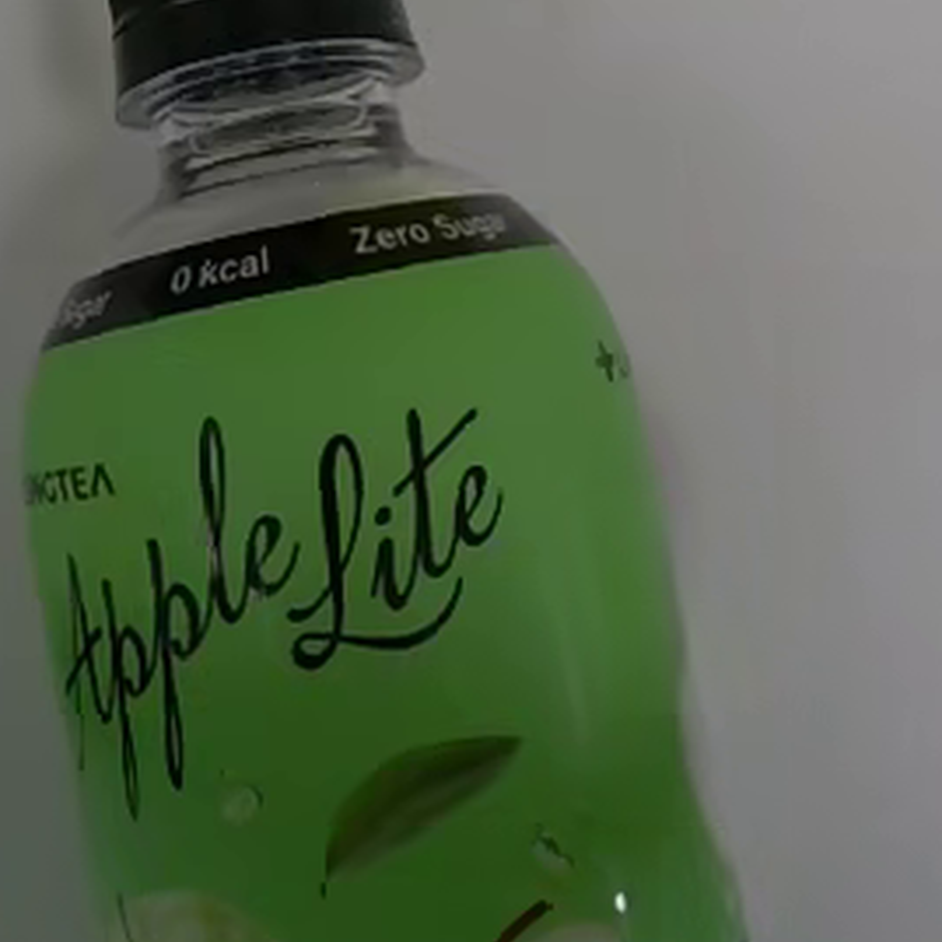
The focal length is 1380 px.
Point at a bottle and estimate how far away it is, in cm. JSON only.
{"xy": [376, 723], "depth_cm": 11.3}
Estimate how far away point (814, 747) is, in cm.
19.0
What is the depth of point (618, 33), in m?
0.195
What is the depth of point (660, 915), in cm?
12.1
